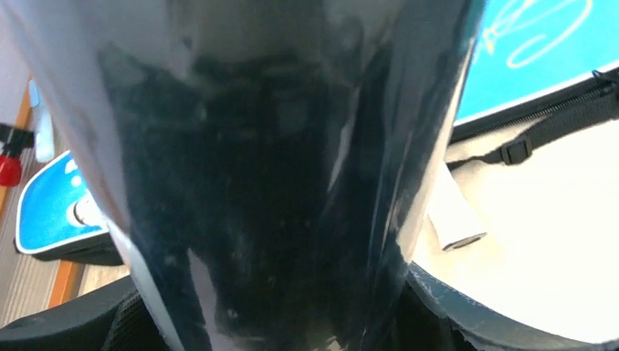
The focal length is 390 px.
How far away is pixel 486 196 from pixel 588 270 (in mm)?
80

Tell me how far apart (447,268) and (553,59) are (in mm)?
167

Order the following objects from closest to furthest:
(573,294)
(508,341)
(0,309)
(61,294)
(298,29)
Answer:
(298,29)
(508,341)
(573,294)
(61,294)
(0,309)

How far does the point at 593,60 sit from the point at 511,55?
0.052m

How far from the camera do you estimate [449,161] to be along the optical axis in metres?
0.304

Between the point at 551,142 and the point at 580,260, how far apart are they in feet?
0.278

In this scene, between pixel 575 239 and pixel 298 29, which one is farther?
pixel 575 239

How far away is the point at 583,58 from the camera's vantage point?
0.877 feet

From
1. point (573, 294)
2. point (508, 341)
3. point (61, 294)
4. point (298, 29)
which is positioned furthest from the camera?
point (61, 294)

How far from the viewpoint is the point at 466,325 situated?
81 millimetres

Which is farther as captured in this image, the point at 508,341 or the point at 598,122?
the point at 598,122

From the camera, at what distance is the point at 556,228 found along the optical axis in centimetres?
26.7

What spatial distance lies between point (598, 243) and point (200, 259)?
285mm

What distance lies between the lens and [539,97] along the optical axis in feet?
0.899

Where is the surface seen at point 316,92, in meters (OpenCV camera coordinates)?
(0.001, -0.011, 0.051)

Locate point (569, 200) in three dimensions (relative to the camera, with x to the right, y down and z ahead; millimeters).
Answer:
(180, 17, 267)

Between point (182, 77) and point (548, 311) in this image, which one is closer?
point (182, 77)

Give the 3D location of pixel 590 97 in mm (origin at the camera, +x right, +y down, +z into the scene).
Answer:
(191, -53, 264)

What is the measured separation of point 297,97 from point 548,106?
11.14 inches

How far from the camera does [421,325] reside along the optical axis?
10.1cm

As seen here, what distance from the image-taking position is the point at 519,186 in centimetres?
28.3

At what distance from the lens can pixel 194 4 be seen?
0.142 ft

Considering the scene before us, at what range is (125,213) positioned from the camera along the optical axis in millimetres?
61
